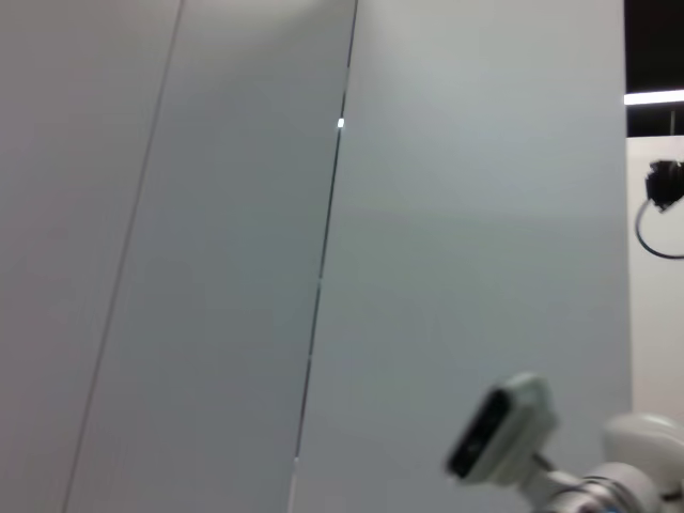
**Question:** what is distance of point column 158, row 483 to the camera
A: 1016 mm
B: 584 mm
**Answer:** B

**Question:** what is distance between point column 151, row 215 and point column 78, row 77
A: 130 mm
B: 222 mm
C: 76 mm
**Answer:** A

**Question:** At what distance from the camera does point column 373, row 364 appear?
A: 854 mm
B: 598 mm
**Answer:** A

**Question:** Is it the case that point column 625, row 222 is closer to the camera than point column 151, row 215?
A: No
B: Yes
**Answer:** A

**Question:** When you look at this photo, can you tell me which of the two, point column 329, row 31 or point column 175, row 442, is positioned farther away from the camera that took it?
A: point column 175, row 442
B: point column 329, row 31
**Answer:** B

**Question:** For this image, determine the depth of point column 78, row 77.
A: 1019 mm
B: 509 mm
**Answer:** B

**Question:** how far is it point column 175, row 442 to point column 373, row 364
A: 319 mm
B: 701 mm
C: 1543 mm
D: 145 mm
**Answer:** A

